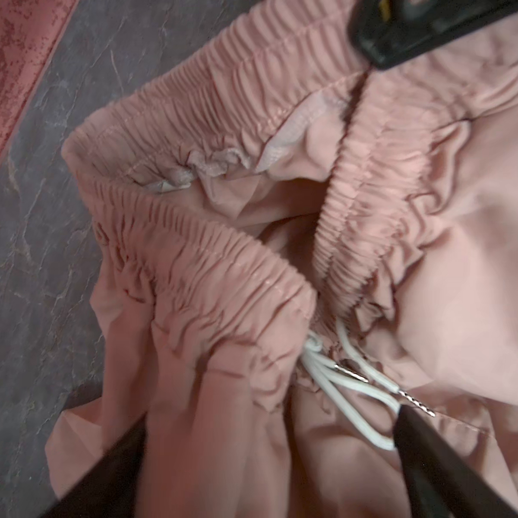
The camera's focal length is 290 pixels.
(1) In a mirror-image copy of this picture, where would the gathered waistband @ column 217, row 264 be relative to the white drawstring @ column 338, row 381: left or right?
[A] right [B] left
Solution: [A] right
(2) In pixel coordinates where y counts downward from the top row, which of the gathered waistband @ column 217, row 264 or the white drawstring @ column 338, row 381 has the larger y value?
[A] the gathered waistband [B] the white drawstring
Solution: [B] the white drawstring
(3) If you cropped rows off the bottom of the photo one at a time, which of the gathered waistband @ column 217, row 264 or the white drawstring @ column 338, row 381 would disappear first?
[A] the white drawstring [B] the gathered waistband
Solution: [A] the white drawstring
